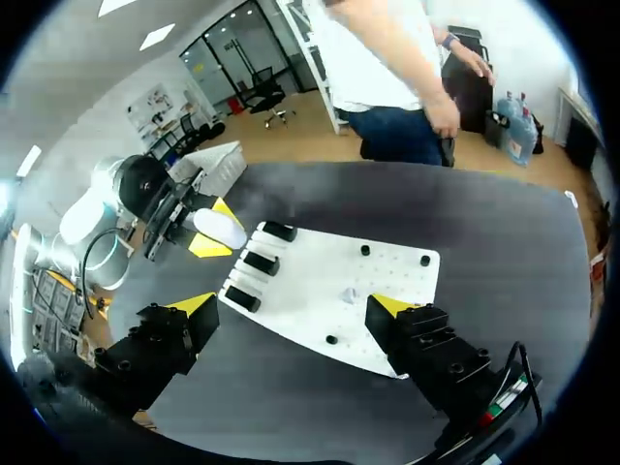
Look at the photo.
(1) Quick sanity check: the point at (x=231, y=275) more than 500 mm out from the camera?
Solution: no
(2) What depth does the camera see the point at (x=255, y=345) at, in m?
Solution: 0.242 m or so.
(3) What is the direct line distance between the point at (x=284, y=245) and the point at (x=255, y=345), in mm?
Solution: Close to 158 mm.
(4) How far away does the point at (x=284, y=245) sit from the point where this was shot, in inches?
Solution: Approximately 12.6 in.
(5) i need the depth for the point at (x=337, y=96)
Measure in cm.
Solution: It's 43.7 cm away.
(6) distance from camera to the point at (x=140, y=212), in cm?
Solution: 19.4 cm, roughly.
